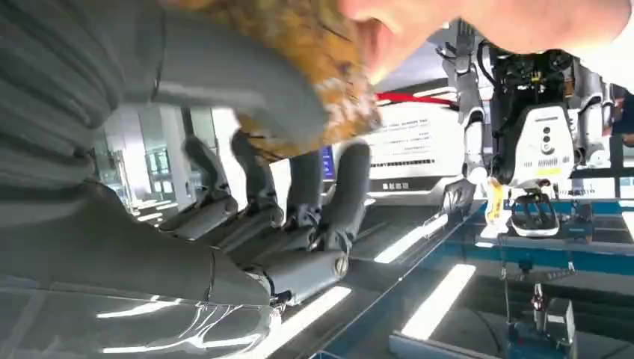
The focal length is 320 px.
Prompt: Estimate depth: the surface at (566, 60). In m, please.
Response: Around 1.53 m.

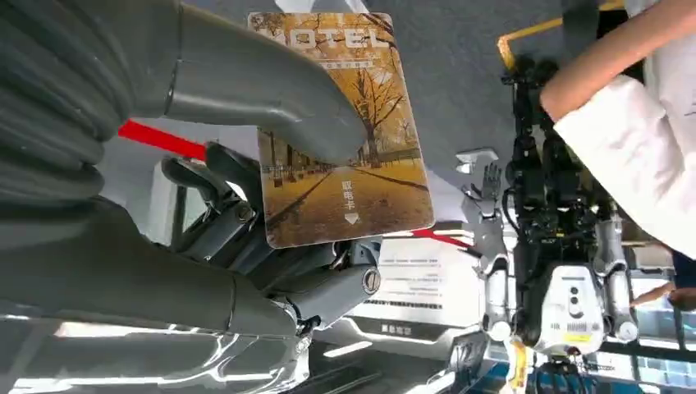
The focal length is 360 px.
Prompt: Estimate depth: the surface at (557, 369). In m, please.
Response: Around 1.59 m.

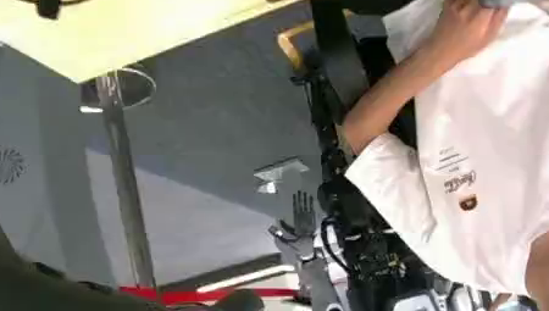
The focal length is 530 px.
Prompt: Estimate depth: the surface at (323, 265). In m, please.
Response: Around 1.98 m.

